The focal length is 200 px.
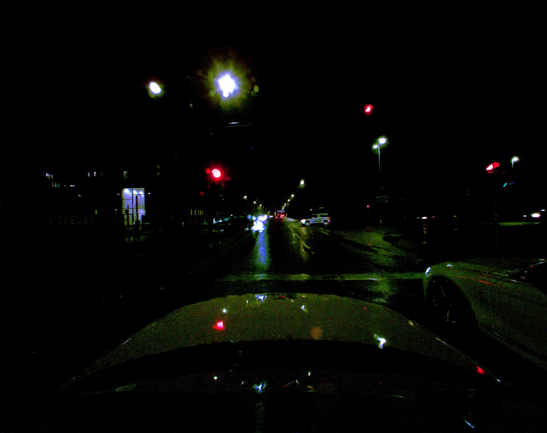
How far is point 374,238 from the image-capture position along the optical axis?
12.8m

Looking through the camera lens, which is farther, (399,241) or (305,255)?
(399,241)

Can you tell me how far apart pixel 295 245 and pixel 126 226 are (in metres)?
33.6

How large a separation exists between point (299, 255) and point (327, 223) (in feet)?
66.7

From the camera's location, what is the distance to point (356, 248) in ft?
30.0

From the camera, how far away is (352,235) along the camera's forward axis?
48.2 feet

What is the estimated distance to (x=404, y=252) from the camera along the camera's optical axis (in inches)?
322

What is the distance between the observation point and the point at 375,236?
13915 millimetres

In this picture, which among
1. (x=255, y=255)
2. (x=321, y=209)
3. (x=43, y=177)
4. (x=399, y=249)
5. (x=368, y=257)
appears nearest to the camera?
(x=43, y=177)

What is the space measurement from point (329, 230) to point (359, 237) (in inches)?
229

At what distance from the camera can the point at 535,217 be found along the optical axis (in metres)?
26.8

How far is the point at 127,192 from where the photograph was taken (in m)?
27.9

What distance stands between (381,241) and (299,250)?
4.97 meters

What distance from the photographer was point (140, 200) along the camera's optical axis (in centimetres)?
2876

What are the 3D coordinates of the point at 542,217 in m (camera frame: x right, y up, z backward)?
(32.29, -0.30, -24.93)

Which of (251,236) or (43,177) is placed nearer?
(43,177)

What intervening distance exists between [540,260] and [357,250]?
7089mm

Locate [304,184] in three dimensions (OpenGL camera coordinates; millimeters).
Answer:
(7616, 8329, -56572)

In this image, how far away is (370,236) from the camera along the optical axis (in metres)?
13.7

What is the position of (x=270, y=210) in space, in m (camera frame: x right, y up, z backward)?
(-1.50, 1.04, -42.44)

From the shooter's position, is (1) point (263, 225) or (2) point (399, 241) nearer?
(2) point (399, 241)

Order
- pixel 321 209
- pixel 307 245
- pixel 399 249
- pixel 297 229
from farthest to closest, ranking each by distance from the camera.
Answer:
pixel 321 209 > pixel 297 229 > pixel 307 245 > pixel 399 249

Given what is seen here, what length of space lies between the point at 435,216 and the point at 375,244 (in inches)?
923
